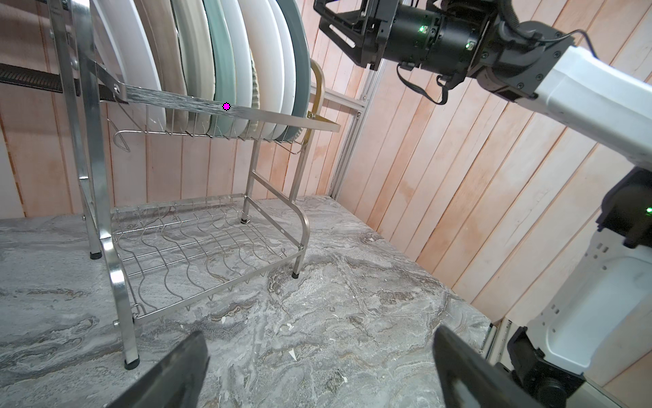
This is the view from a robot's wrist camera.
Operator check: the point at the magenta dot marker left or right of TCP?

Left

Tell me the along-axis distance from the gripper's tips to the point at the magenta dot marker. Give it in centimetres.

Roughly 19.4cm

